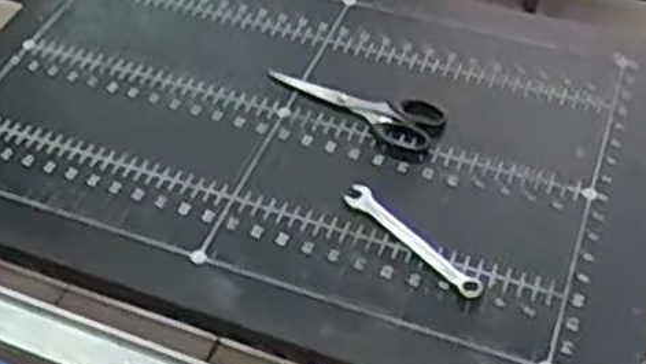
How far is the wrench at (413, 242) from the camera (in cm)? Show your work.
Opposite edges: (349, 190), (482, 294)
Actual size across the line of sight ≈ 12.0 cm
Size in pixels = √((482 - 349)² + (294 - 190)²) = 169 px
Focal length ≈ 950 px
Distance from the camera = focal length · actual size / size in pixels = 950 · 12.0 / 169 = 67.5 cm
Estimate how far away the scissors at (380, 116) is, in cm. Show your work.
Opposite edges: (271, 79), (445, 115)
Actual size across the line of sight ≈ 14.7 cm
Size in pixels = √((445 - 271)² + (115 - 79)²) = 178 px
Distance from the camera = focal length · actual size / size in pixels = 950 · 14.7 / 178 = 78.5 cm
